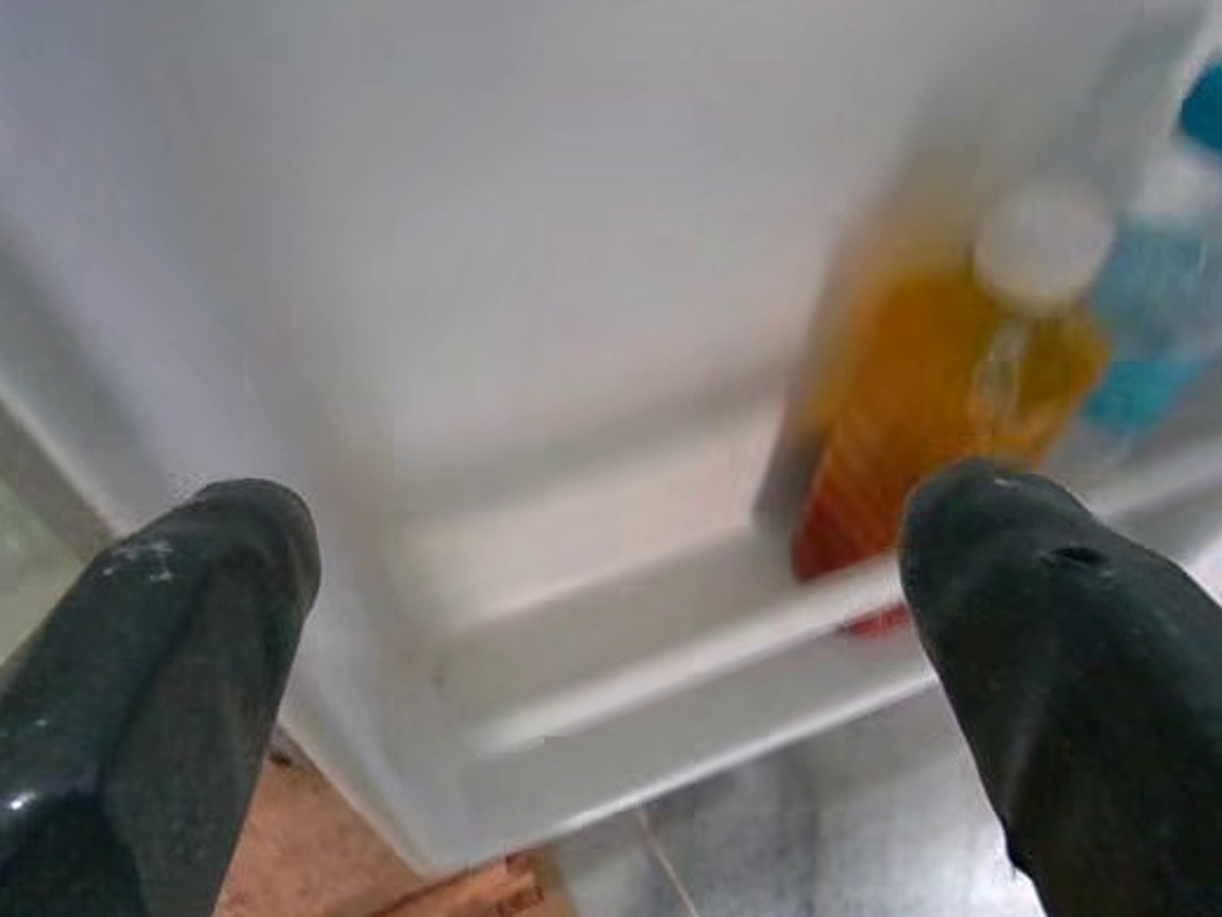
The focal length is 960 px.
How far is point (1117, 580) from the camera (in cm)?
6.9
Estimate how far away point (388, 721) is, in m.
0.266
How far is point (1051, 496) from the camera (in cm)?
8.6
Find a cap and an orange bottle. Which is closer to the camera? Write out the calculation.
Cap: pixel (1042, 245), depth ≈ 24.9 cm
Orange bottle: pixel (979, 357), depth ≈ 27.9 cm
Depths: 24.9 < 27.9
Closer: cap
